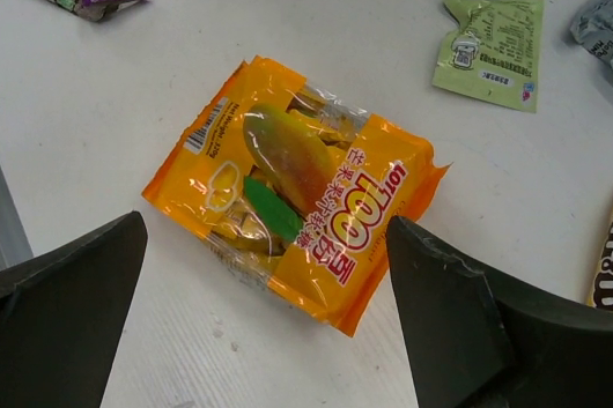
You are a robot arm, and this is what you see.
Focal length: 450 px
Prompt: Check whether the end effector's approach axis comes within 4.4 centimeters of the yellow packet at (289, 178).
Response: No.

Prompt: I need the approach-axis distance from the fingertips to the yellow packet at (289, 178). Measure in centimeters. No need to be exact. Reply in plain English.
Response: Ignoring sideways offset, the yellow packet at (289, 178) is ahead of the fingertips along the tool axis by 10 centimeters.

